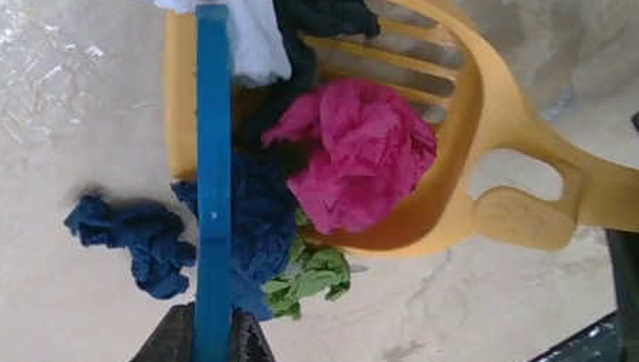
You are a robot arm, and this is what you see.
**If I'm looking through this camera, how far away is pixel x=456, y=89 (meters)? Round it. Answer in JSON.**
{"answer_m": 0.22}

**Find the yellow dustpan. Give the pixel, then the depth in meters. Answer in JSON.**
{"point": [476, 140], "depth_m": 0.19}

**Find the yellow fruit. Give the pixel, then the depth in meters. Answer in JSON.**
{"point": null, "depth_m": null}

